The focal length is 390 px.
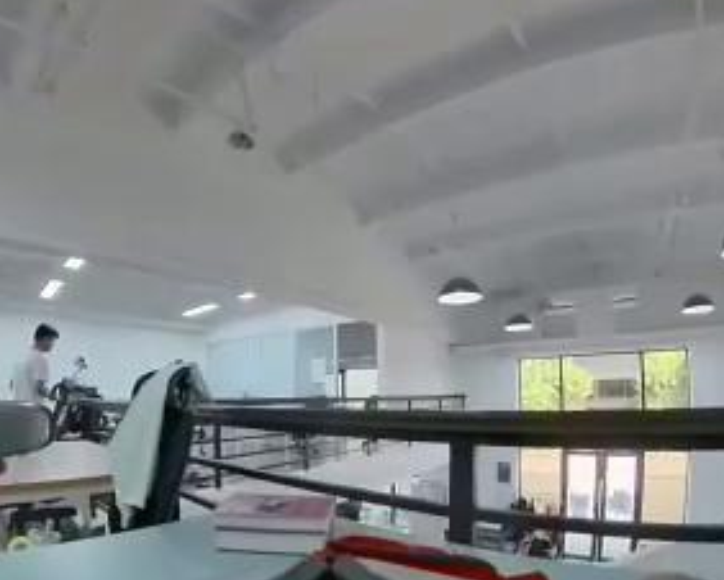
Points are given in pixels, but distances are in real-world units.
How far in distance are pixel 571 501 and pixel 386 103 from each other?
326.49 inches

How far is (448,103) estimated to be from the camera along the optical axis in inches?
151.11

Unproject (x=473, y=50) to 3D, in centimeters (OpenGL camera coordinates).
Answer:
(98.5, 212.1, -321.4)

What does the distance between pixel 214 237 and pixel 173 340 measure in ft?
14.569

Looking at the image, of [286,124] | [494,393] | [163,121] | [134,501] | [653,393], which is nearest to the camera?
[134,501]

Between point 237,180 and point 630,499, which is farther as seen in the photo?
point 630,499

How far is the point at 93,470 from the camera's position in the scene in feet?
4.043

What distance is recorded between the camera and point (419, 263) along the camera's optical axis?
7253mm

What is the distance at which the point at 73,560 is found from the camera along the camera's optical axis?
490 millimetres

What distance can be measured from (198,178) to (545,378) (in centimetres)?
746.9

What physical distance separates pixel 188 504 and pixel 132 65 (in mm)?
3427

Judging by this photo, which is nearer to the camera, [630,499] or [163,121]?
[163,121]

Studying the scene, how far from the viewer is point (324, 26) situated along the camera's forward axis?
2.900 m

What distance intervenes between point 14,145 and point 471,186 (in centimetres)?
484.9

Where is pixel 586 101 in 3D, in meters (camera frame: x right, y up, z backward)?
(2.271, 1.976, -3.629)

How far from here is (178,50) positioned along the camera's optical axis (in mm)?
2831

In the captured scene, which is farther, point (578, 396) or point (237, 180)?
point (578, 396)

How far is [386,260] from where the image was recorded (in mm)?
6484

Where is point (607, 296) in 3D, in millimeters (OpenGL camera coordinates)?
(4267, 15, -6280)

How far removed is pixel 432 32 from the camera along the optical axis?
3022 millimetres

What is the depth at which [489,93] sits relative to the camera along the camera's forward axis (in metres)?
3.670

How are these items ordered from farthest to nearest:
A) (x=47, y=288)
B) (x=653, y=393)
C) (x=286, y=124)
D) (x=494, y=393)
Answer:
(x=494, y=393) > (x=653, y=393) > (x=47, y=288) > (x=286, y=124)

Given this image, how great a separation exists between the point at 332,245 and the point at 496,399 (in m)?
5.396
